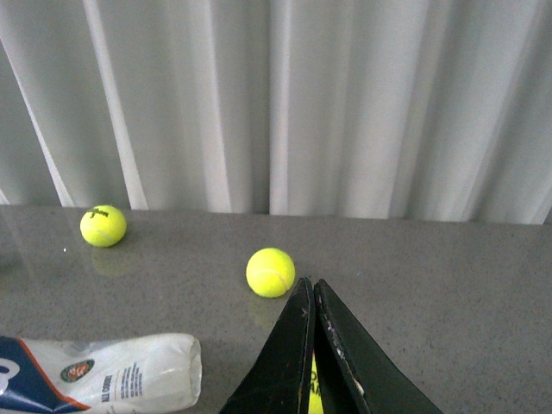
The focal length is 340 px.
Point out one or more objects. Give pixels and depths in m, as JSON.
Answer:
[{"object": "tennis can", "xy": [130, 370], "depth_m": 0.324}]

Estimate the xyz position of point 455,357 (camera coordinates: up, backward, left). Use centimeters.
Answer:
(-17.5, -40.5, -21.4)

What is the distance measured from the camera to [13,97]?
0.599 meters

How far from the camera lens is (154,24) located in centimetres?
52.5

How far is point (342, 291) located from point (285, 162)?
0.248 metres

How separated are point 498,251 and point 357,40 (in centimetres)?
42.6

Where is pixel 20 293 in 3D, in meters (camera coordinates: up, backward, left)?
(-0.118, -0.486, 0.366)

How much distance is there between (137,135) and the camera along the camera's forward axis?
1.976ft

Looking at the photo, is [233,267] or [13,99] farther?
[13,99]

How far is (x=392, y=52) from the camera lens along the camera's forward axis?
519mm

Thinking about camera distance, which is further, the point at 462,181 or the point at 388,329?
the point at 462,181

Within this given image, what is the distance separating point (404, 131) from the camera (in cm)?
59.3

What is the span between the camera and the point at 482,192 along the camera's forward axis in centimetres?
66.1

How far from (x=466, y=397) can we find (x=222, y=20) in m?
0.568

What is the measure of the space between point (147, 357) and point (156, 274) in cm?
20.1

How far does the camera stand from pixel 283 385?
62 millimetres

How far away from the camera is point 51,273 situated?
52.4 cm
